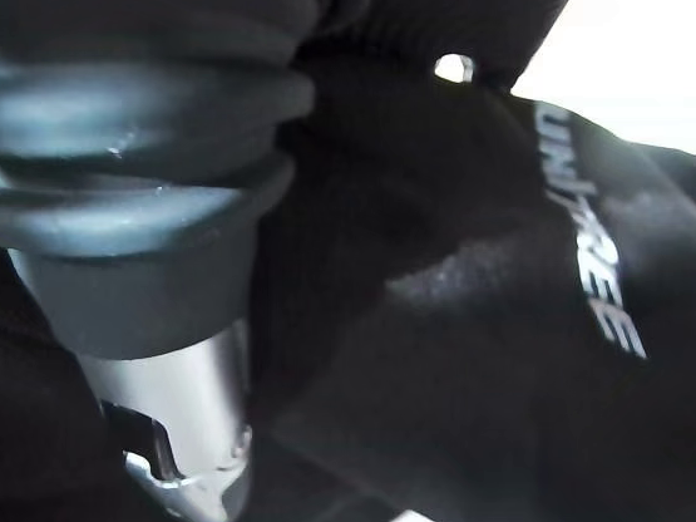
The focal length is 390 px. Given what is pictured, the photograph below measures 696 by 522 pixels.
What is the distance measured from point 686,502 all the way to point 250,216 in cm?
12.6

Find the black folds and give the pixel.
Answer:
(500,344)

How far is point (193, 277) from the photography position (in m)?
0.062

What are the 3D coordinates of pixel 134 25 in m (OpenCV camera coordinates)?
(-0.024, -0.026, 0.046)

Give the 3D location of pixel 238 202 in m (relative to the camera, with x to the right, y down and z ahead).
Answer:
(-0.017, -0.009, 0.061)

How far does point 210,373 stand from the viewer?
2.92 inches

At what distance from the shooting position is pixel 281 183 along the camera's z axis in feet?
0.221

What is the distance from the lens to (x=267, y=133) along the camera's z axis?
0.064 meters

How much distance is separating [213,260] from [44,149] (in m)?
0.025

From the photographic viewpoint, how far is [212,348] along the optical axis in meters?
0.072

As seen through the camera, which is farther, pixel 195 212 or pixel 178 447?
pixel 178 447

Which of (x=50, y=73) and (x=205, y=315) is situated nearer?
(x=50, y=73)

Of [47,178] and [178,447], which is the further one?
[178,447]

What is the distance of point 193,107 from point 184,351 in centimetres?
4.1

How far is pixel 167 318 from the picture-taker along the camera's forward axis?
64 mm

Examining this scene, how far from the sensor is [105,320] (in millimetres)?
63

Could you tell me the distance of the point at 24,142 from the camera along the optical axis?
0.049 meters

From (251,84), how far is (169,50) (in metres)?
0.011
